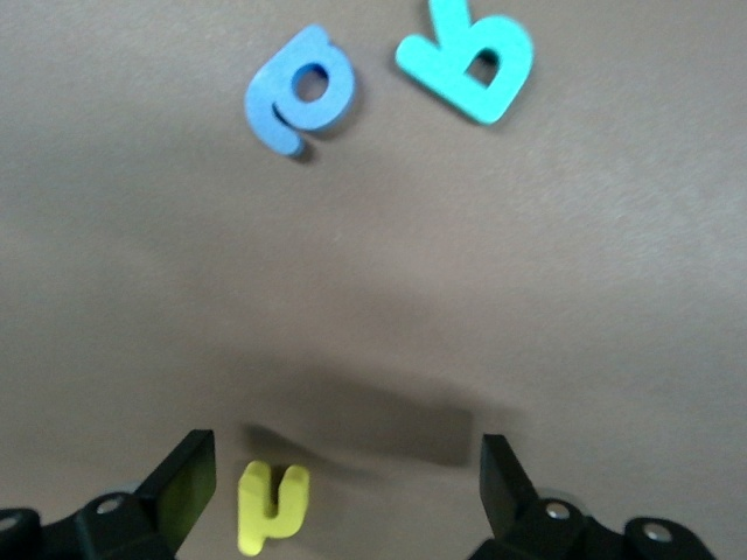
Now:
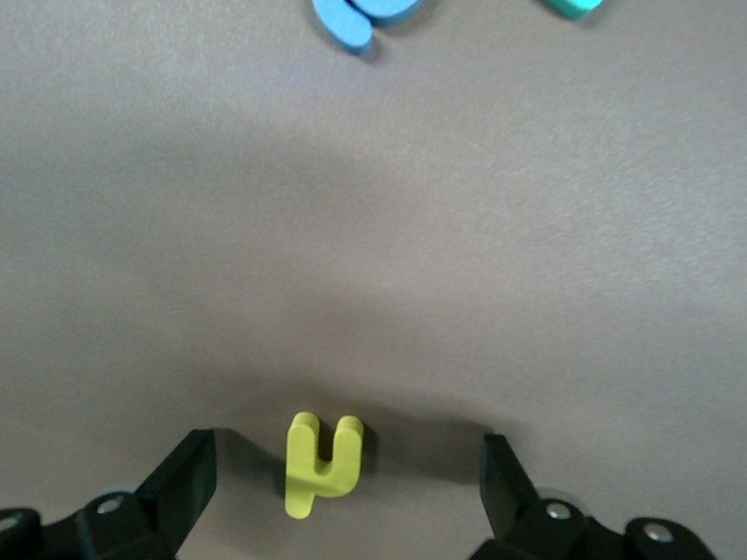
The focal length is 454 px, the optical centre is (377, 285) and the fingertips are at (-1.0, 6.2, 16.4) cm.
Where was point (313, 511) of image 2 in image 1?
[263, 549]
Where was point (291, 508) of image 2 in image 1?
[243, 546]
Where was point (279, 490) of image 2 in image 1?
[236, 528]
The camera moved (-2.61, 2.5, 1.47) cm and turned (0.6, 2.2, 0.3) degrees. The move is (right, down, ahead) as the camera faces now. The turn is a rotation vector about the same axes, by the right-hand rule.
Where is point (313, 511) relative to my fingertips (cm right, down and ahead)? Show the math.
In image 1: (263, 549)
Lens distortion: small
Without the rotation = (263, 549) rotated by (-0.6, -2.2, -0.3) degrees = (245, 559)
Disparity in x = 245 − 313 = -68 px
Pixels from centre = 245 − 377 = -132 px
Depth = (focal length × move right − pixels from centre × move ahead) / disparity = (454 × (-2.61) − (-132) × 1.47) / (-68) = (-1184.94 − (-194.04)) / (-68) = -990.9 / (-68) = 14.6 cm
Right of the camera = (x − centre x) × depth / focal length = (313 − 377) × 14.6 / 454 = -2.1 cm
Down from the camera = (y − centre y) × depth / focal length = (511 − 285) × 14.6 / 454 = 7.3 cm
From the fingertips = (right, down, depth) − fingertips = (-2.1, 7.3, 14.6) − (-1.0, 6.2, 16.4) = (-1.1, 1.1, -1.8) cm
Between the fingers? yes
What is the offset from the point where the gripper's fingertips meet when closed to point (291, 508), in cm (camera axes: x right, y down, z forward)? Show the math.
In image 1: (243, 546)
Lens distortion: small
Without the rotation = (243, 546) rotated by (-0.6, -2.2, -0.3) degrees = (224, 556)
Disparity in x = 224 − 291 = -67 px
Pixels from centre = 224 − 377 = -153 px
Depth = (focal length × move right − pixels from centre × move ahead) / disparity = (454 × (-2.61) − (-153) × 1.47) / (-67) = (-1184.94 − (-224.91)) / (-67) = -960.03 / (-67) = 14.3 cm
Right of the camera = (x − centre x) × depth / focal length = (291 − 377) × 14.3 / 454 = -2.7 cm
Down from the camera = (y − centre y) × depth / focal length = (508 − 285) × 14.3 / 454 = 7.0 cm
From the fingertips = (right, down, depth) − fingertips = (-2.7, 7.0, 14.3) − (-1.0, 6.2, 16.4) = (-1.7, 0.8, -2.1) cm
Between the fingers? yes
